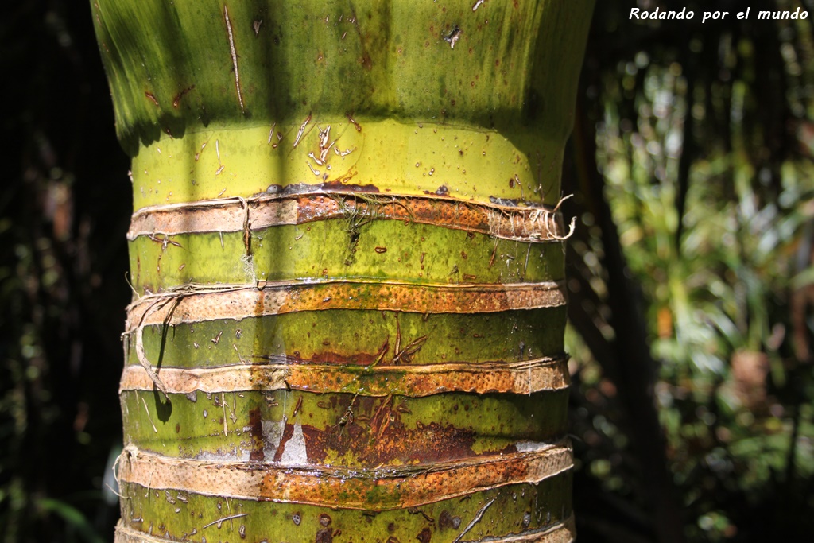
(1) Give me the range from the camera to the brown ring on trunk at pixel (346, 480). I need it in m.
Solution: roughly 0.402 m
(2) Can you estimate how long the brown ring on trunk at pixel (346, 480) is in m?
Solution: roughly 0.170 m
